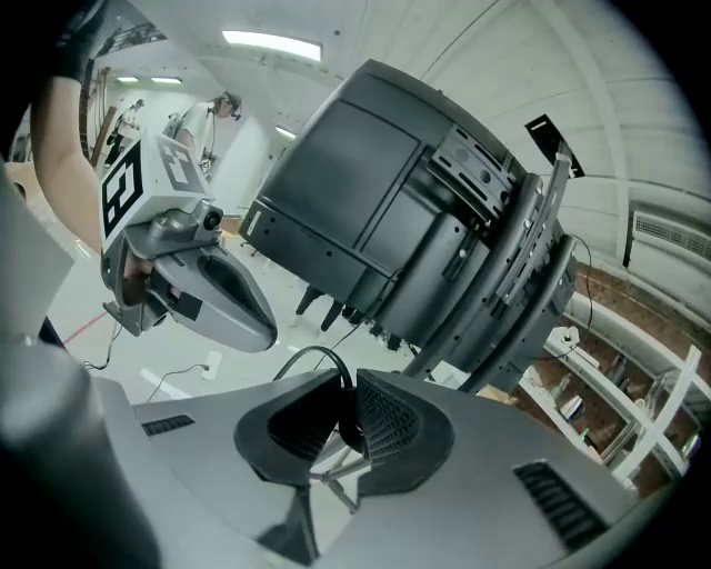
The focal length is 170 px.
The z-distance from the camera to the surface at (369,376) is 96 millimeters.
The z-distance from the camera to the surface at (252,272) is 2185 millimeters.
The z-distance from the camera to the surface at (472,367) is 422 millimeters.
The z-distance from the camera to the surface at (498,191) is 274 millimeters.
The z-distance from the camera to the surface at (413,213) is 371 millimeters.
